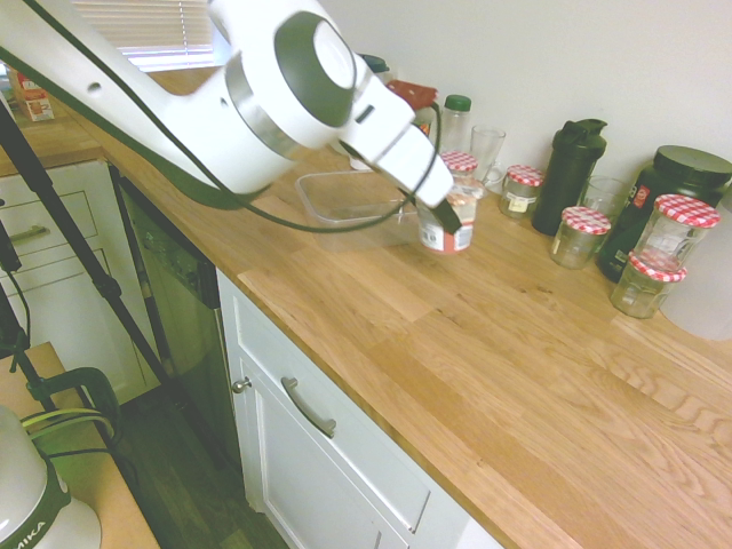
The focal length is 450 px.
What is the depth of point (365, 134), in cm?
41.2
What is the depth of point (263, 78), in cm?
32.2
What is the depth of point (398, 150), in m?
0.42
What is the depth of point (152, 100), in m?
0.35
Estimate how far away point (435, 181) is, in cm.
44.7
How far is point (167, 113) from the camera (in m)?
0.36
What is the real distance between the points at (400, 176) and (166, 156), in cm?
20.6
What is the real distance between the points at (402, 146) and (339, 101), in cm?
9.6
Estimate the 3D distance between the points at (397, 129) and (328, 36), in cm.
10.6
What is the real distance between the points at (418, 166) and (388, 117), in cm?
5.4
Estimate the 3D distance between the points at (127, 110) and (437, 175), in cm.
27.1
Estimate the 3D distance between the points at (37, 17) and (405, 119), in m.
0.28
